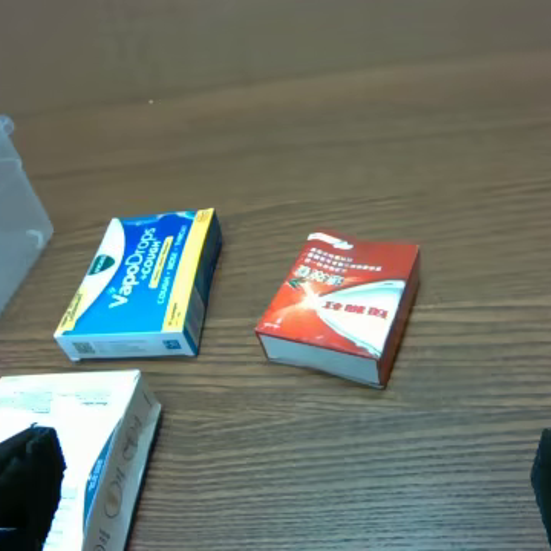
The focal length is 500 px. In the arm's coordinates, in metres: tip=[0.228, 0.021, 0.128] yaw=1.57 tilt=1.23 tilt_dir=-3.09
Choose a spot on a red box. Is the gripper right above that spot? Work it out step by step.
Red box: at (331, 326)
Where the gripper would land: below the picture
Gap right in the picture ≈ 0.004 m
Gap up in the picture ≈ 0.126 m
Picture right, in the arm's axes = (cos(yaw), sin(yaw)) = (cos(1.57), sin(1.57)) = (0.001, 1.000)
Picture up, in the arm's axes = (-sin(yaw), cos(yaw)) = (-1.000, 0.001)
Move = gap right · picture right + gap up · picture up = 0.004 · (0.001, 1.000) + 0.126 · (-1.000, 0.001) = (-0.126, 0.004) m
New position = tip + move = (0.228, 0.021) + (-0.126, 0.004) = (0.102, 0.025) m
Distance to move = √((-0.126)² + 0.004²) = 0.126 m
Lined up (within 0.02 m)? 0.126 ≥ 0.02, so no
